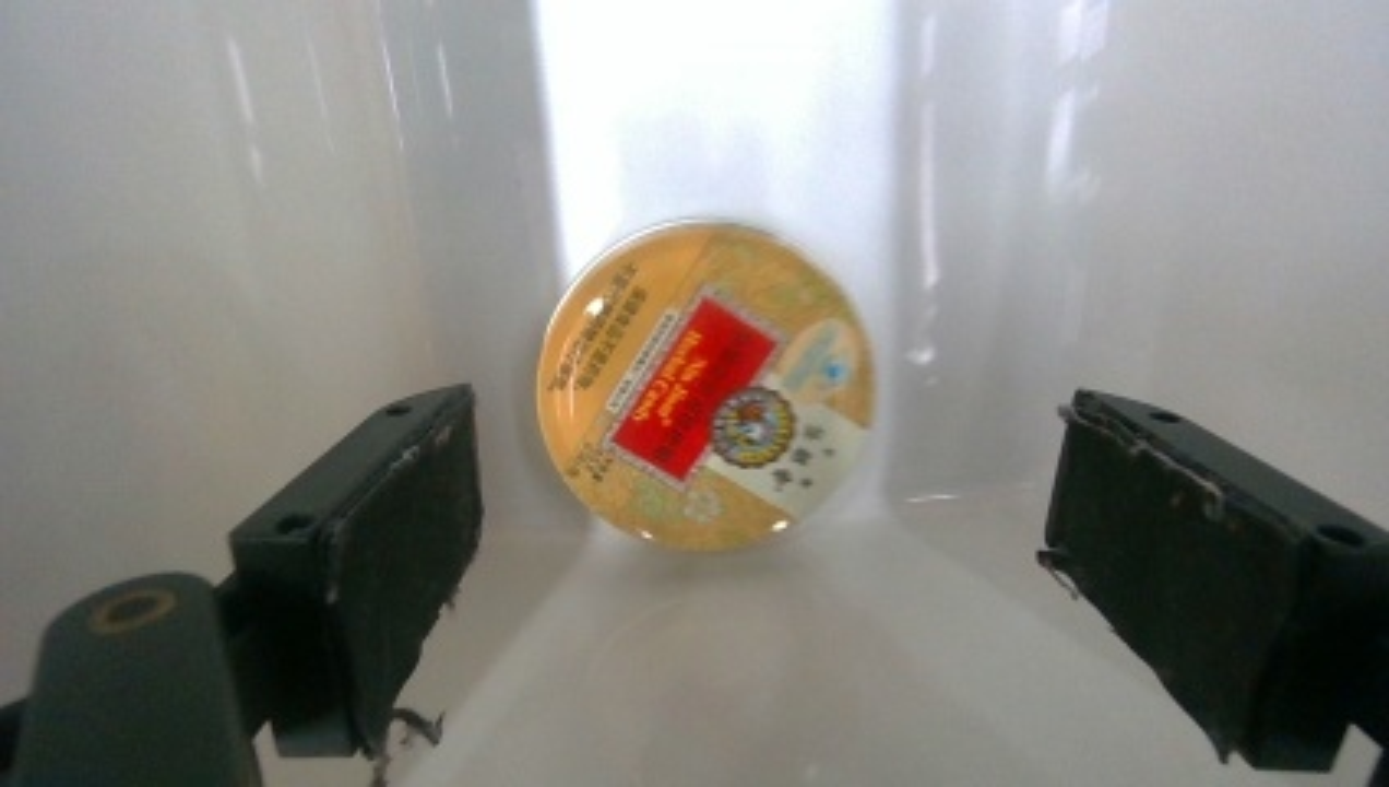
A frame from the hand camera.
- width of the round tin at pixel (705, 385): 6.6 cm.
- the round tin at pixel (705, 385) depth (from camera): 14.2 cm.
